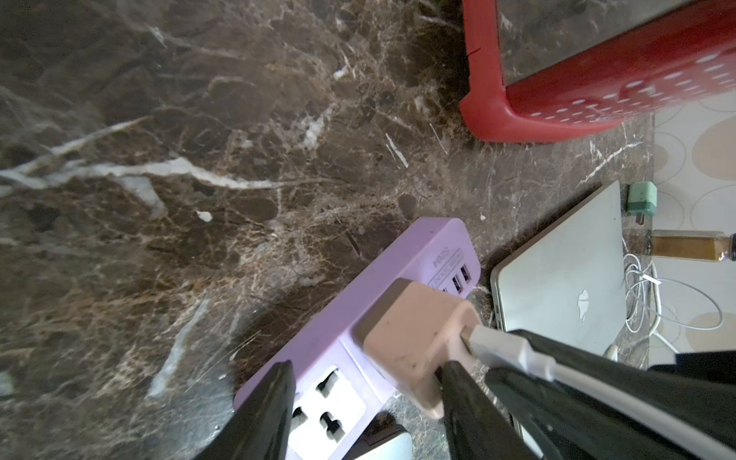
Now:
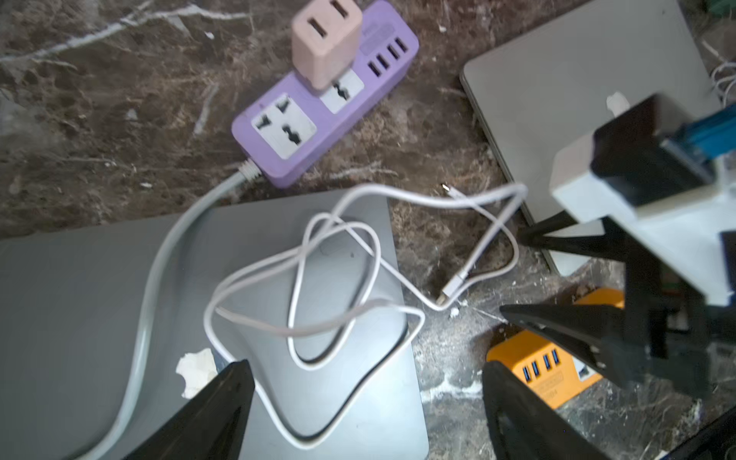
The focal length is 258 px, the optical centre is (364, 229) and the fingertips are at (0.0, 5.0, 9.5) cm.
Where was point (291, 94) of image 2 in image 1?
[341, 366]
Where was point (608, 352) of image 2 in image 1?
out of view
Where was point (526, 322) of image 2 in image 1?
out of view
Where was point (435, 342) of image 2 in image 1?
out of view
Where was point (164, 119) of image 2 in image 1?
[84, 381]
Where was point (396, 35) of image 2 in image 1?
[463, 263]
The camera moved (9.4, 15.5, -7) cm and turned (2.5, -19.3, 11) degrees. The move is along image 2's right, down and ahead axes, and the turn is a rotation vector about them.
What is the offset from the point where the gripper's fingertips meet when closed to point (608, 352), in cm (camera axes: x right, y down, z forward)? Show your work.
In image 1: out of view, so can't triangulate
Depth by eye ≈ 13.9 cm
Right of the camera ≈ 13.3 cm
Down from the camera ≈ 6.3 cm
From the fingertips = (right, down, depth) − fingertips = (13.3, 6.3, 13.9) − (0.0, 5.0, 9.5) = (13.3, 1.3, 4.4) cm
Is that point where the fingertips would close? no
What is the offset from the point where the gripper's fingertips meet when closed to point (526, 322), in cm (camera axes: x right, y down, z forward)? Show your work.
In image 1: out of view, so can't triangulate
Depth by eye ≈ 19.2 cm
Right of the camera ≈ 12.1 cm
Down from the camera ≈ 6.5 cm
From the fingertips = (right, down, depth) − fingertips = (12.1, 6.5, 19.2) − (0.0, 5.0, 9.5) = (12.1, 1.5, 9.7) cm
Is that point where the fingertips would close? no
